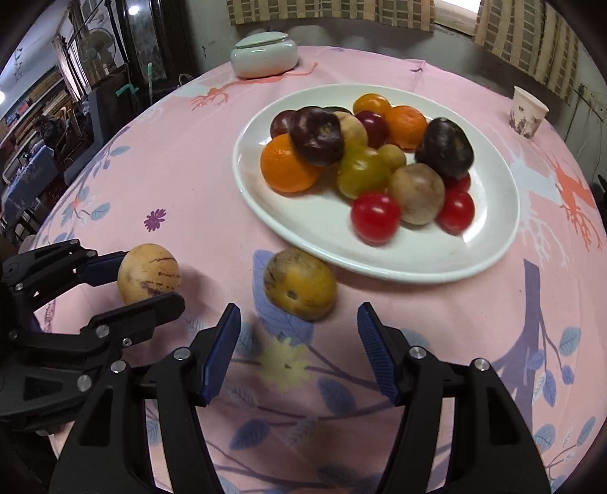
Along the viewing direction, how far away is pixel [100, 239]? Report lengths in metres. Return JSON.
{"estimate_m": 0.186}
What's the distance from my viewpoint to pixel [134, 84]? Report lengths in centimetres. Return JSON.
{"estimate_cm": 101.5}
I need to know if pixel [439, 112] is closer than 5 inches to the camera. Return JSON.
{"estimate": false}
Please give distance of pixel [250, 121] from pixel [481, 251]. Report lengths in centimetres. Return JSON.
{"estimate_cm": 22.2}
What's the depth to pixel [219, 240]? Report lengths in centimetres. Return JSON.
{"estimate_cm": 17.2}
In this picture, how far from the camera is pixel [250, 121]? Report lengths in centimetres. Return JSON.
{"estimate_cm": 19.7}
